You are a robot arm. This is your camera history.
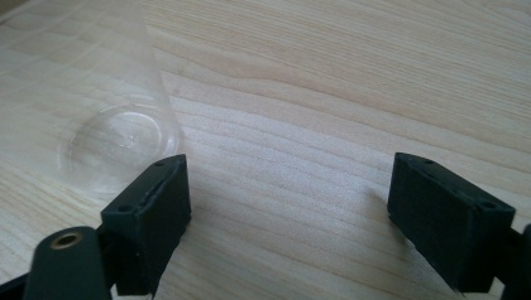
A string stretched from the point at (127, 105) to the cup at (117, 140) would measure 19 mm.
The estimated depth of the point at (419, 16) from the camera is 159 mm.
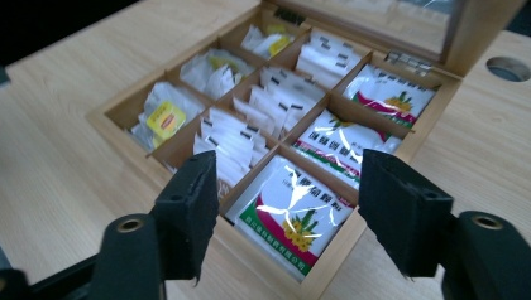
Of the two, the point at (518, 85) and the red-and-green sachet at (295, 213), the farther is the point at (518, 85).
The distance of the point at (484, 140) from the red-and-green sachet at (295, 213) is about 239 mm.
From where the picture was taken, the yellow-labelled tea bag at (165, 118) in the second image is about 238 mm away.
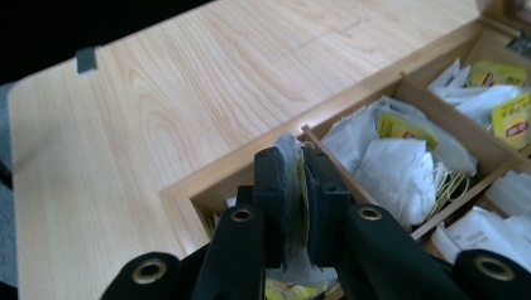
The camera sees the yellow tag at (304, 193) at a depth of 89 mm.
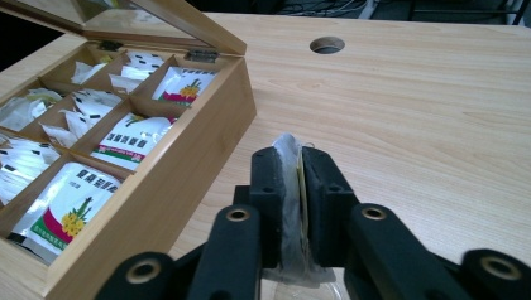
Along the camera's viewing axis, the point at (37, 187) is 196 mm out.
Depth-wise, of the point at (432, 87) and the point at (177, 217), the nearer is the point at (177, 217).
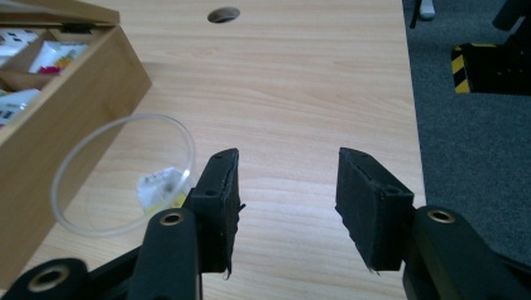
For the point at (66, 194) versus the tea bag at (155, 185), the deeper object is the point at (66, 194).
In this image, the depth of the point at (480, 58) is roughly 1218 mm.
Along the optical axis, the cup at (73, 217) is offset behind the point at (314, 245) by 35 mm.
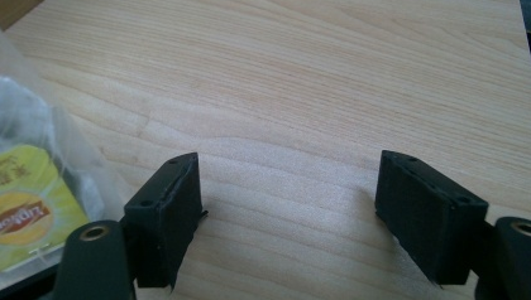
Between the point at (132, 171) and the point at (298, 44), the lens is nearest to the point at (132, 171).
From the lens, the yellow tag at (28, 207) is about 78 mm away.
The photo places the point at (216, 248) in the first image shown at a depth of 96 mm.
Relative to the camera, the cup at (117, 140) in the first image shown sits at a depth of 118 mm.
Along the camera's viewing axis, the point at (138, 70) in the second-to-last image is 301 mm out.
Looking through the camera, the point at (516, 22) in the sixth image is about 160 mm away.
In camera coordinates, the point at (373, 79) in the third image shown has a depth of 157 mm.
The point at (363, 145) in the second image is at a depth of 205 mm.
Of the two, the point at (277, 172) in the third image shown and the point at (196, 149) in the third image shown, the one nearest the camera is the point at (277, 172) in the third image shown.
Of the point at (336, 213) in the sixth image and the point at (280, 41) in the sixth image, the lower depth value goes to the point at (336, 213) in the sixth image.
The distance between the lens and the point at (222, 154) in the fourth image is 268 mm.
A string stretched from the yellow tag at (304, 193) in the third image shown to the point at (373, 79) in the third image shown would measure 100 mm.
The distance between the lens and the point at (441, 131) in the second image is 292 mm.
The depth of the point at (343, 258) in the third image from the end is 78 mm.
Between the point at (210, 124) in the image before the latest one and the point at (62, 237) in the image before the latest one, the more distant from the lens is the point at (210, 124) in the image before the latest one.
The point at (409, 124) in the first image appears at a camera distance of 122 mm.
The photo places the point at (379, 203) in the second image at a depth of 86 mm.
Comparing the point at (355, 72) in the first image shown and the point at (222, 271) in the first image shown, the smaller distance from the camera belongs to the point at (222, 271) in the first image shown.
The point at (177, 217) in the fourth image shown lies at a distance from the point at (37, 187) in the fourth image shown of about 101 mm.
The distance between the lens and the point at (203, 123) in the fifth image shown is 278 mm.
